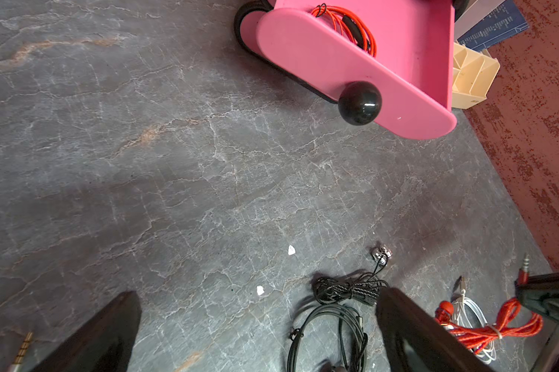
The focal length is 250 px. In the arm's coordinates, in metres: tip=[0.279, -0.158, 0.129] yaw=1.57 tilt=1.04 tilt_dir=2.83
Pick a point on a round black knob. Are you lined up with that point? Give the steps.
Round black knob: at (360, 98)
Where the gripper would land, going straight down: (185, 303)
Offset right in the image ≈ 0.077 m
Offset up in the image ≈ 0.119 m
Image right, in the arm's axes = (cos(yaw), sin(yaw)) = (cos(1.57), sin(1.57)) = (0.001, 1.000)
Image up, in the arm's axes = (-sin(yaw), cos(yaw)) = (-1.000, 0.001)
Move = offset right * image right + offset up * image up = 0.077 * (0.001, 1.000) + 0.119 * (-1.000, 0.001) = (-0.119, 0.077) m
Target = tip + move = (0.279, -0.158) + (-0.119, 0.077) = (0.160, -0.081) m
Distance to move = sqrt((-0.119)^2 + 0.077^2) = 0.142 m
Lined up (within 0.02 m)? 0.142 >= 0.02, so no
